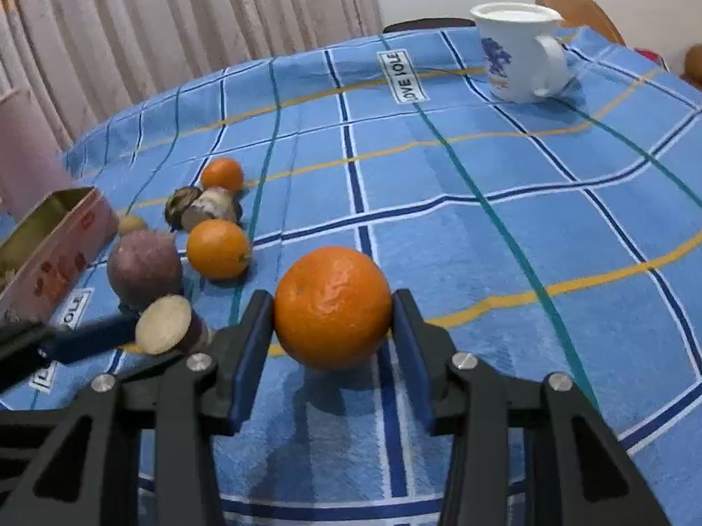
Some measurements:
how wide is the orange at pixel (331, 312), more than 8.2 centimeters?

Nope.

Does the printed label at pixel (398, 69) or the orange at pixel (331, 312) sit farther from the camera?

The printed label.

Can you measure the white cup at pixel (528, 69) to the printed label at pixel (398, 69)?

15.5 centimeters.

